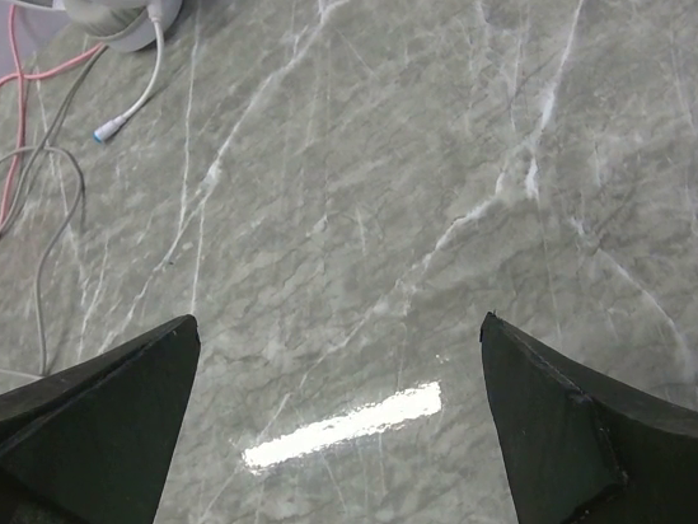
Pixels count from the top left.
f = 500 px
Depth estimate for the point at (224, 176), please. A rough figure will do.
Answer: 35cm
So how far away from us is the point at (361, 140) in this picture? A rough figure will do.
Answer: 30cm
How far does the point at (158, 158) lie from the point of view of this shot? A rough figure will do.
Answer: 39cm
how far away is the point at (22, 89) from the camera in this shot
A rough figure will do.
Answer: 52cm
